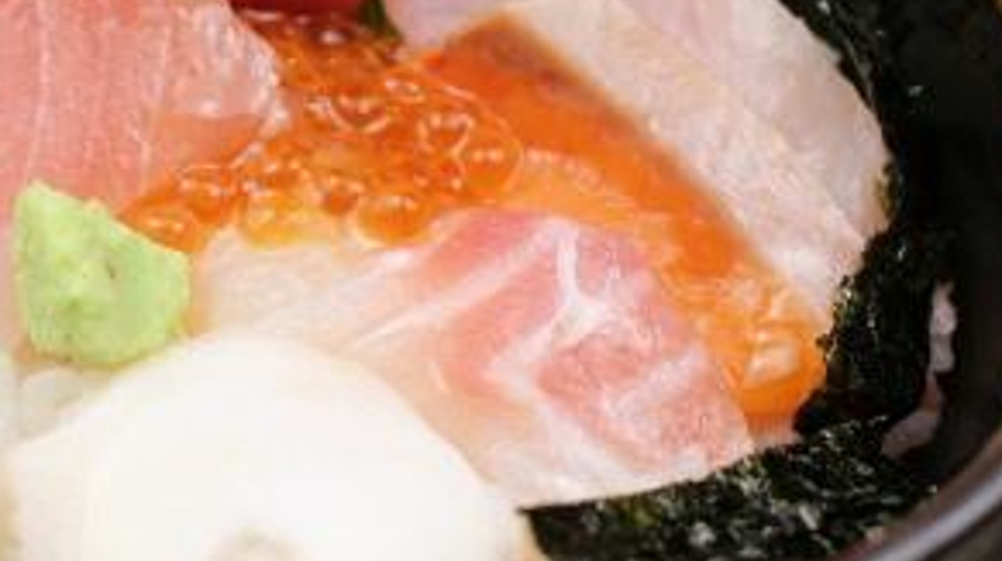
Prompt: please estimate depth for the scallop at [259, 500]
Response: 11.1 inches

